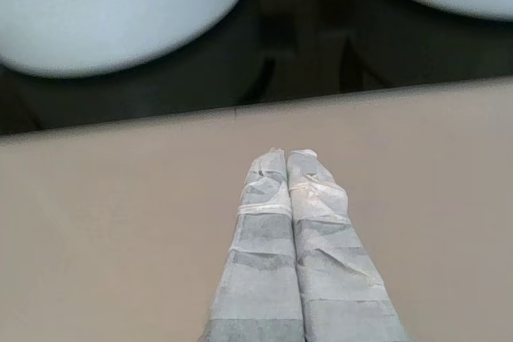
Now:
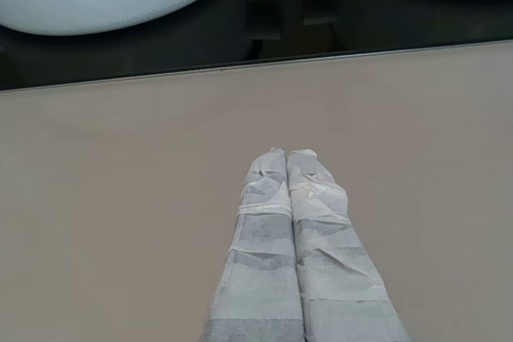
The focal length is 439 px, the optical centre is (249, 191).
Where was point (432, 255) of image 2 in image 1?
[460, 334]
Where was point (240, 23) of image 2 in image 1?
[253, 53]
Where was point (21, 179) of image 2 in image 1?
[39, 241]
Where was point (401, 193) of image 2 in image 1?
[427, 261]
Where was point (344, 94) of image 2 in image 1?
[365, 140]
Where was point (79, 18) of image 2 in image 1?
[87, 54]
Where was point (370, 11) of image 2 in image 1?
[391, 37]
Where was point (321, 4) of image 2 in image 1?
[338, 28]
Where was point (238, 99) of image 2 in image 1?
[255, 147]
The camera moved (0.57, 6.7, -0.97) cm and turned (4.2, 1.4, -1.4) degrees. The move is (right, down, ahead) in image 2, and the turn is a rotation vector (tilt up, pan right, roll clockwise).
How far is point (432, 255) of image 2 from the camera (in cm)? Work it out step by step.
Same point in image 1: (460, 334)
Lens distortion: small
With the camera's turn undone = (460, 334) rotated by (-4.2, -1.4, 1.4) degrees = (449, 374)
Parallax in y = 374 - 255 = 119 px
Pixels from centre = 374 - 191 = 183 px
Depth = (focal length × move down - pixels from centre × move ahead) / parallax = (439 × 6.7 - 183 × (-0.97)) / 119 = (2941.3 - (-177.51)) / 119 = 3118.81 / 119 = 26.2 cm
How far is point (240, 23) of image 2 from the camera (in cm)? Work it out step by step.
Same point in image 1: (253, 53)
Lens distortion: small
With the camera's turn undone = (253, 53) rotated by (-4.2, -1.4, 1.4) degrees = (245, 88)
Parallax in y = 88 - 23 = 65 px
Pixels from centre = 88 - 191 = -103 px
Depth = (focal length × move down - pixels from centre × move ahead) / parallax = (439 × 6.7 - (-103) × (-0.97)) / 65 = (2941.3 - 99.91) / 65 = 2841.39 / 65 = 43.7 cm
